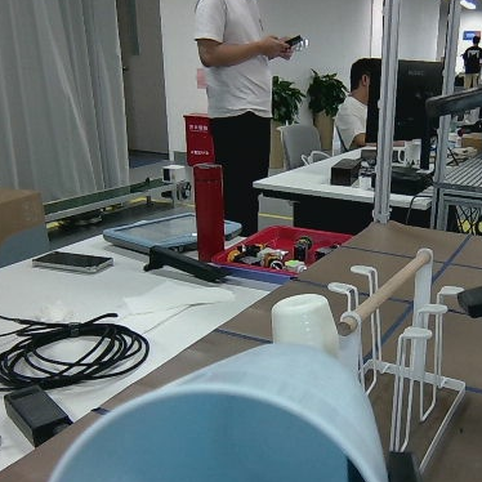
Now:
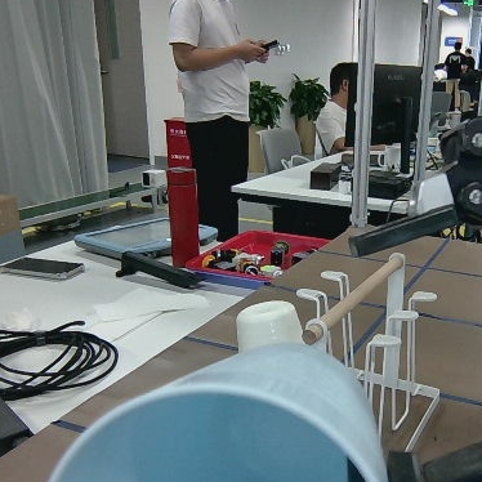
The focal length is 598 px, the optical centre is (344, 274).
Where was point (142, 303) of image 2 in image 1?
[171, 296]
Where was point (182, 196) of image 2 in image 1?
[208, 191]
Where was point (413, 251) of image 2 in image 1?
[436, 248]
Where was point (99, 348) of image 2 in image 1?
[131, 340]
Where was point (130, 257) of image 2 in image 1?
[158, 251]
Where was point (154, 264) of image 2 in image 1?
[181, 259]
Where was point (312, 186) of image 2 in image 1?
[333, 182]
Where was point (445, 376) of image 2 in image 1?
[470, 370]
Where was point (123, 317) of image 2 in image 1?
[153, 310]
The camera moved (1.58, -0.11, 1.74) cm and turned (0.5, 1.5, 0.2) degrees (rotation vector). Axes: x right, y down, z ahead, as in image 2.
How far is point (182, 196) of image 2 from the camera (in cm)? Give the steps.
Same point in image 1: (208, 191)
Lens distortion: small
Without the rotation = (208, 191) rotated by (-0.5, -1.5, -0.2) degrees = (191, 196)
Shift in x = 191 - 182 = 9 px, too small to triangulate
Estimated depth: about 132.7 cm
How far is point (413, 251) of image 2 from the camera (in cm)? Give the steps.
Same point in image 1: (436, 248)
Lens distortion: small
Without the rotation = (436, 248) rotated by (-0.5, -1.5, -0.2) degrees = (420, 253)
Shift in x = 420 - 413 = 7 px, too small to triangulate
Estimated depth: about 132.2 cm
